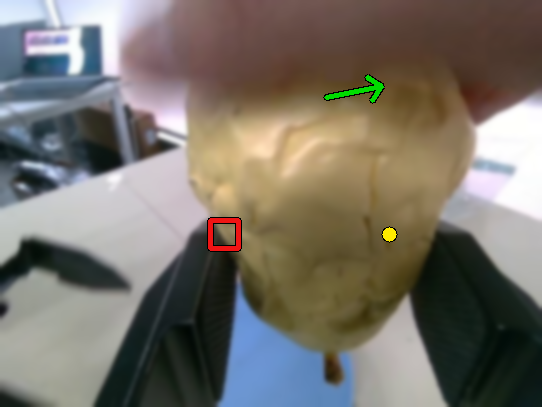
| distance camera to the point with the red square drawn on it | 2.9 inches. |
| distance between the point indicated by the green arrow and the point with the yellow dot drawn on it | 1.0 inches. |
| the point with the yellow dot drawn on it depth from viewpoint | 2.4 inches. |
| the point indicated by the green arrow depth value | 2.3 inches. |
